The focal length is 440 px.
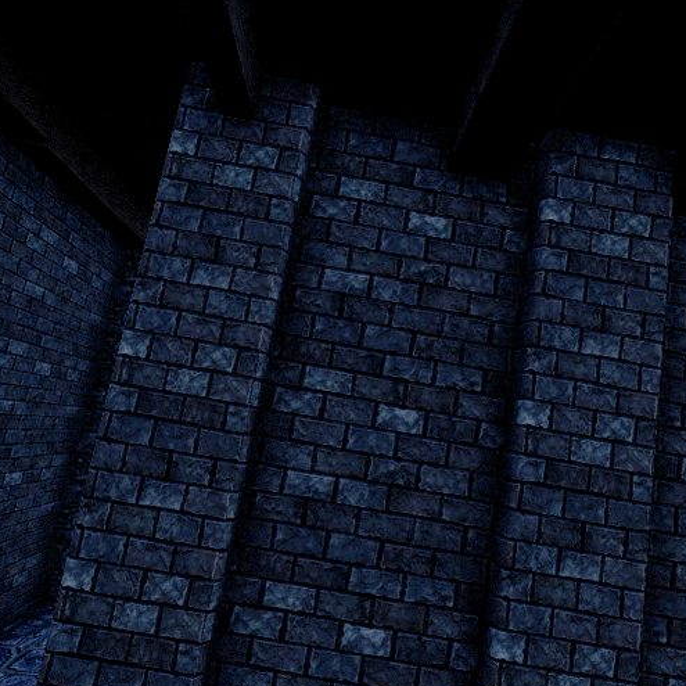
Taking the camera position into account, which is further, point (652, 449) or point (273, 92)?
point (273, 92)

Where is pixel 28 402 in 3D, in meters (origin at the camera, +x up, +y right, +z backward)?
(-0.81, -4.21, -5.91)

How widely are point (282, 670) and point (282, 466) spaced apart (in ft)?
4.35

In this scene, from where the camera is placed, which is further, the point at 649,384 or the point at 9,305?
the point at 9,305

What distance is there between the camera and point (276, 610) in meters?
2.88

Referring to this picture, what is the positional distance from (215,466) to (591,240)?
10.1ft

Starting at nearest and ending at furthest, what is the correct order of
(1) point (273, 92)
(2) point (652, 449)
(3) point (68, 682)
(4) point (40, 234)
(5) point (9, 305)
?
(3) point (68, 682) → (2) point (652, 449) → (1) point (273, 92) → (5) point (9, 305) → (4) point (40, 234)

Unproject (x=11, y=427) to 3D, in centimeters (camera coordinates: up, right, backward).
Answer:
(-110, -426, -566)

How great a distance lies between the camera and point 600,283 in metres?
3.21

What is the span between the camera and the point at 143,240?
6.22 metres

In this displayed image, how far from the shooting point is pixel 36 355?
5950 millimetres

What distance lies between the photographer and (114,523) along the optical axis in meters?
2.77

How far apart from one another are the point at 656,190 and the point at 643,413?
65.7 inches

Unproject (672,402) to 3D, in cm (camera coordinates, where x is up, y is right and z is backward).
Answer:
(-45, 245, -325)

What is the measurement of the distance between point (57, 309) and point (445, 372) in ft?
18.5

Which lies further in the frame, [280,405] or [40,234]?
[40,234]

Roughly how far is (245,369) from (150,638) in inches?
69.8

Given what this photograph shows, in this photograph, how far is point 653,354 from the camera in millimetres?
3116

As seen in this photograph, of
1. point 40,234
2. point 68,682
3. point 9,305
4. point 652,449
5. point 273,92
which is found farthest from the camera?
point 40,234

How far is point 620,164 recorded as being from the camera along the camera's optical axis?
134 inches

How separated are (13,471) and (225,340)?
15.8 feet

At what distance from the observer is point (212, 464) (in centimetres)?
287

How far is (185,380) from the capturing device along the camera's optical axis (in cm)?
297
